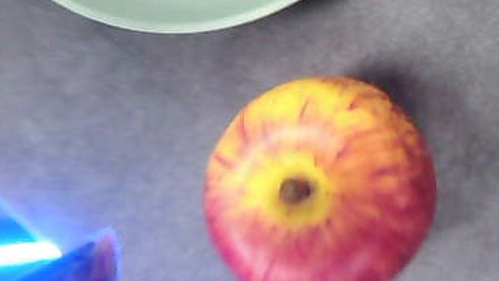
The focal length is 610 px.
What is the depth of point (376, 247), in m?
0.165
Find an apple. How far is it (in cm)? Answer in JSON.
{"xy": [319, 190], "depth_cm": 17.1}
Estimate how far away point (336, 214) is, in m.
0.168
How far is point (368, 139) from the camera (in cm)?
16.7
